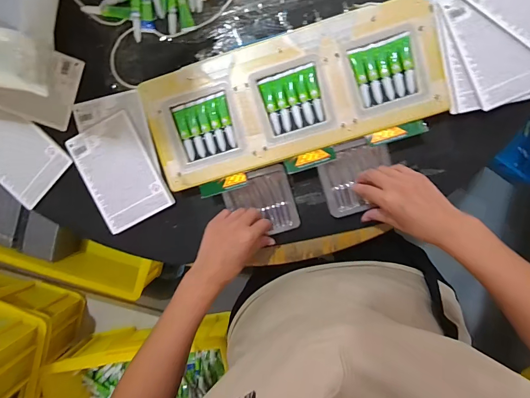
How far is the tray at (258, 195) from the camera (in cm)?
53.6
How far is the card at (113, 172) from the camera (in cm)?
56.2
